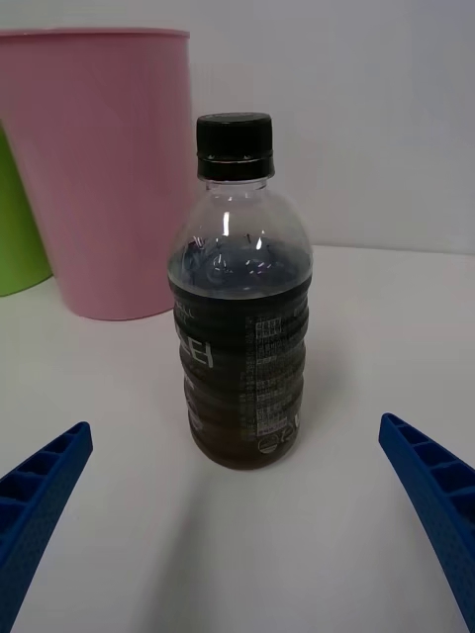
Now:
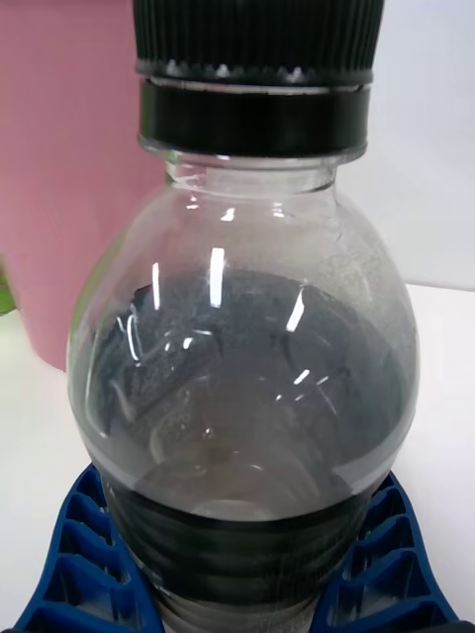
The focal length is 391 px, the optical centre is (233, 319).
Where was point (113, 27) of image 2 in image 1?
[123, 50]
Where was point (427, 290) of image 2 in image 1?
[391, 252]
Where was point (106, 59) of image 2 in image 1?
[119, 72]
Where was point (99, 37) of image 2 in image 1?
[114, 57]
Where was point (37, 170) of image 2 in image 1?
[70, 154]
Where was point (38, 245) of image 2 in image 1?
[70, 213]
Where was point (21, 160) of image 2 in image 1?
[59, 147]
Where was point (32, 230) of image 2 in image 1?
[66, 201]
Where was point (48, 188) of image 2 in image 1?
[79, 167]
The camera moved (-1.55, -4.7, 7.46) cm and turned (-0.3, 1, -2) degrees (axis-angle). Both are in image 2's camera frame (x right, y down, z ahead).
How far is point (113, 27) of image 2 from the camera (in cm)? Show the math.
In image 1: (123, 50)
Lens distortion: too large to triangulate
Depth ≈ 17.4 cm
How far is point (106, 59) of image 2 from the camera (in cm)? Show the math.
In image 1: (119, 72)
Lens distortion: too large to triangulate
Depth ≈ 18.0 cm
